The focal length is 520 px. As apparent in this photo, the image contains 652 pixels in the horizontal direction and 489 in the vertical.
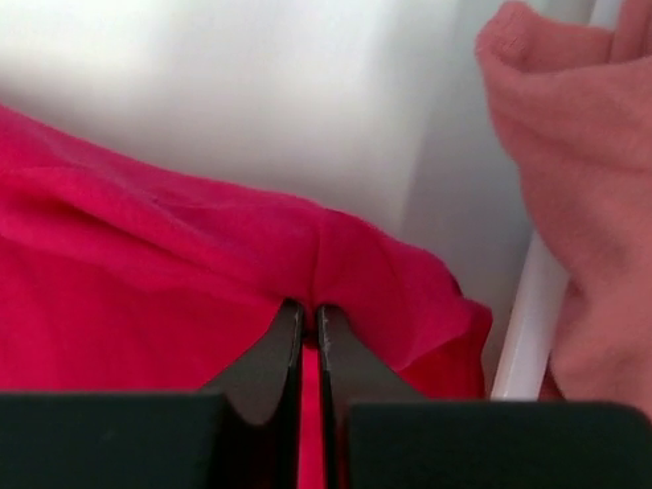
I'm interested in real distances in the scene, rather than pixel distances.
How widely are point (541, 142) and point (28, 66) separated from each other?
24.2cm

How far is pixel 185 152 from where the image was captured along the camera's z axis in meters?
0.252

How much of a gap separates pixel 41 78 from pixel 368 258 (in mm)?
198

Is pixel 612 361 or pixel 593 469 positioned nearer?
pixel 593 469

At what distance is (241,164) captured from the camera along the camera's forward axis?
25.2 centimetres

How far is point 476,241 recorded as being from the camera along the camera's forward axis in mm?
254

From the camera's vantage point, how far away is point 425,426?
33mm

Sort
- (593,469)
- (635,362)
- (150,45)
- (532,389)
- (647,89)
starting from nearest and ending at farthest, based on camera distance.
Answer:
1. (593,469)
2. (647,89)
3. (635,362)
4. (532,389)
5. (150,45)

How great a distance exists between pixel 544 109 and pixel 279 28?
164mm

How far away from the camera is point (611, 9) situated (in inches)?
5.69

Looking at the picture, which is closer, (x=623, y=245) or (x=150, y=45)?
(x=623, y=245)

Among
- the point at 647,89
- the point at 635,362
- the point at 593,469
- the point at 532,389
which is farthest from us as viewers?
the point at 532,389

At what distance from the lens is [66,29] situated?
0.249 m

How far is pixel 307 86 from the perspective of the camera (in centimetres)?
25.1

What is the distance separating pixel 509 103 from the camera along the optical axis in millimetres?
132

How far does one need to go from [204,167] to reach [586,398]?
18.9cm

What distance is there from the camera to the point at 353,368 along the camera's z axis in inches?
3.64

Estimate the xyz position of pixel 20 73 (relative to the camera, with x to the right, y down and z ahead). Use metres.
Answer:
(-0.150, -0.084, 0.250)

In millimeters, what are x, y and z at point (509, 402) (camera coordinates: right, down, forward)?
(12, 10, 34)

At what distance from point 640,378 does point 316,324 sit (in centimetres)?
8.4

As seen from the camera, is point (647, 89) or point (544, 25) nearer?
point (647, 89)

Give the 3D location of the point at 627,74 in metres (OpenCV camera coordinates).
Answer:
(0.065, -0.037, 0.112)
